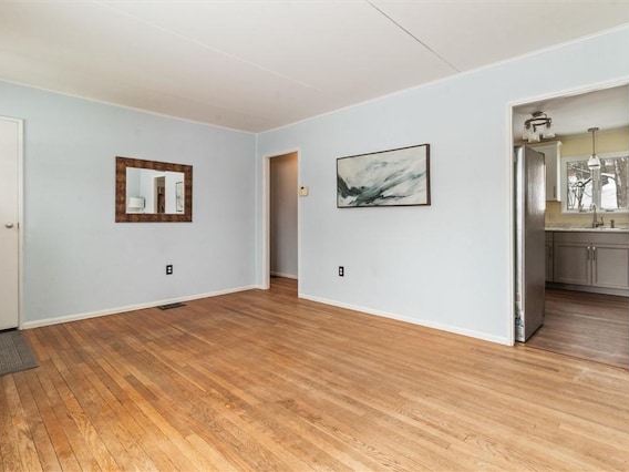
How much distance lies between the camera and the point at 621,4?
220 centimetres

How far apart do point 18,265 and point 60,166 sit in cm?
107

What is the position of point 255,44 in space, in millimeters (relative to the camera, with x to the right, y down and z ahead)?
(-451, -1458, 2682)

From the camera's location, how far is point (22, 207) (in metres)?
3.48

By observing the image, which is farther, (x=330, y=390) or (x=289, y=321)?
(x=289, y=321)

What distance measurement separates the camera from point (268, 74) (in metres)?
3.25

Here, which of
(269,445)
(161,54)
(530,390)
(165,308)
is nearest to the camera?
(269,445)

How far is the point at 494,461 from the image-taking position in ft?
5.12

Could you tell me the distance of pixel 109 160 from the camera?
13.2 ft

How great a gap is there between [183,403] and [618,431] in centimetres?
233

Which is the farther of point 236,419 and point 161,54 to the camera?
point 161,54

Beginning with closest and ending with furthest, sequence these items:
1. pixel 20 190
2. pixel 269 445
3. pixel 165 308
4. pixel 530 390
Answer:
pixel 269 445
pixel 530 390
pixel 20 190
pixel 165 308

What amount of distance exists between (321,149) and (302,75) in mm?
1378

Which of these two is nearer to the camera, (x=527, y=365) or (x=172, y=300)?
(x=527, y=365)

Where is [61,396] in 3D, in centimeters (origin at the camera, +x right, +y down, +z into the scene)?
(-157, 99, 218)

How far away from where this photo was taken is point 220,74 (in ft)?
10.6

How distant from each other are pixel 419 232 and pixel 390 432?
2.22 meters

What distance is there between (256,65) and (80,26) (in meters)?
1.28

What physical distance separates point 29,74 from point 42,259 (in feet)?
5.84

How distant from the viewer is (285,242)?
6.89 meters

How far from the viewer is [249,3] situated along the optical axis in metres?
2.17

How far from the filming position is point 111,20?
7.72 feet

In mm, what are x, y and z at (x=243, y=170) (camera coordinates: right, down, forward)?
(-1093, -1011, 5387)
